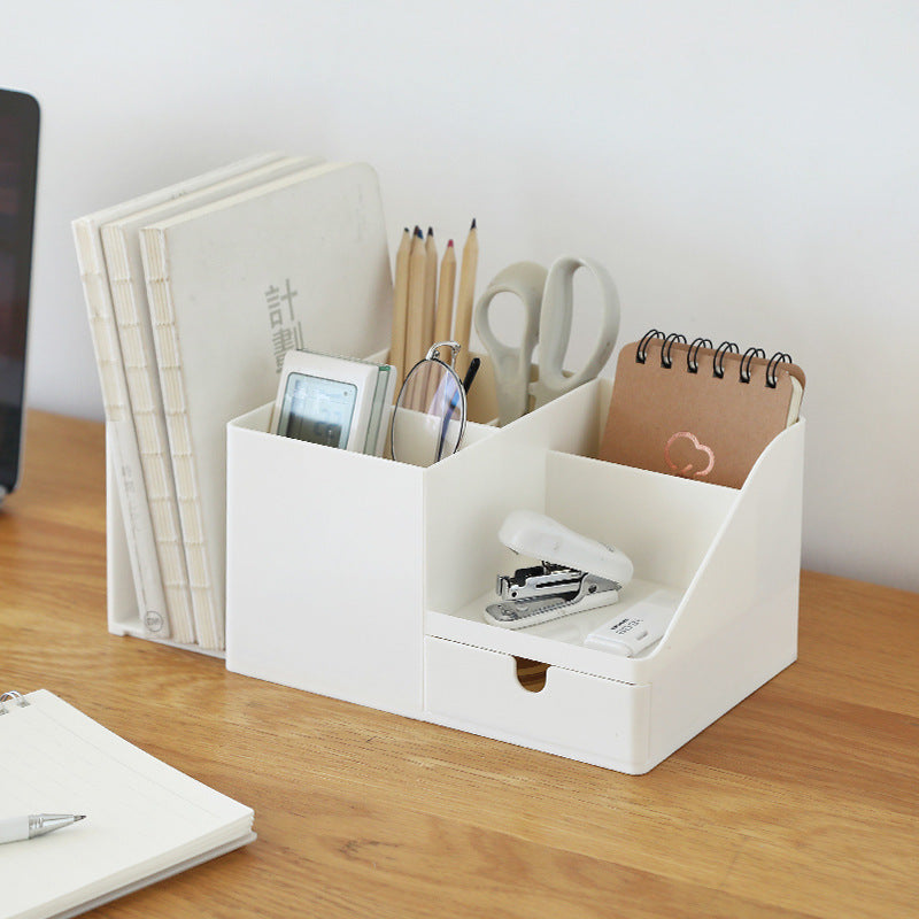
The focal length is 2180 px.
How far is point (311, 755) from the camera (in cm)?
96.8
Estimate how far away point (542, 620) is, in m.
0.99
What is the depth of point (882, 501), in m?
1.16
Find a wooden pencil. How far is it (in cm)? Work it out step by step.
Location: (415, 302)
Edge pixels: (406, 375), (418, 228)
Span in pixels = sqrt((418 - 406)**2 + (375 - 228)**2) = 147 px
True span ~ 7.5 cm
Distance from the camera = focal length * true span / span in pixels = 2180 * 7.5 / 147 = 111.2 cm
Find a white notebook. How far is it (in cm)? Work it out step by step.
Location: (145, 353)
Edge pixels: (172, 198), (176, 639)
Span in pixels = sqrt((176 - 172)**2 + (639 - 198)**2) = 441 px
True span ~ 20.7 cm
Distance from the camera = focal length * true span / span in pixels = 2180 * 20.7 / 441 = 102.3 cm
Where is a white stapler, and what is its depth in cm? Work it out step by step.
Location: (556, 574)
Edge pixels: (497, 580), (631, 562)
Span in pixels = sqrt((631 - 497)**2 + (580 - 562)**2) = 135 px
True span ~ 6.1 cm
Distance from the camera = focal length * true span / span in pixels = 2180 * 6.1 / 135 = 98.5 cm
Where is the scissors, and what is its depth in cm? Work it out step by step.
Location: (543, 332)
Edge pixels: (503, 424), (577, 256)
Span in pixels = sqrt((577 - 503)**2 + (424 - 256)**2) = 184 px
True span ~ 9.1 cm
Distance from the camera = focal length * true span / span in pixels = 2180 * 9.1 / 184 = 107.8 cm
